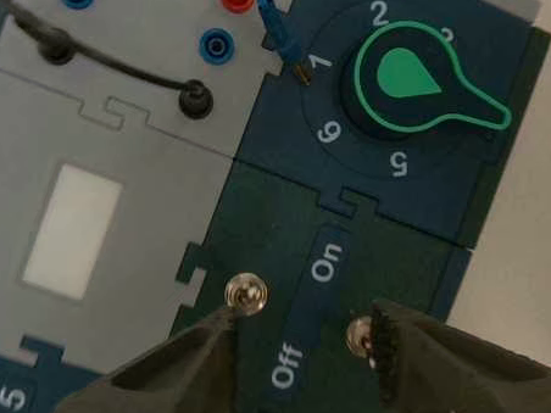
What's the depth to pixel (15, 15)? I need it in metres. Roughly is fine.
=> 0.20 metres
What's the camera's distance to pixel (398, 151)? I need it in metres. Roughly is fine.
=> 0.22 metres
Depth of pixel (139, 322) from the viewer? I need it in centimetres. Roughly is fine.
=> 21 centimetres
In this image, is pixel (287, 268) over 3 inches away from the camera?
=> yep
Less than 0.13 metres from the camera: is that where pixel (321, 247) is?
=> nope
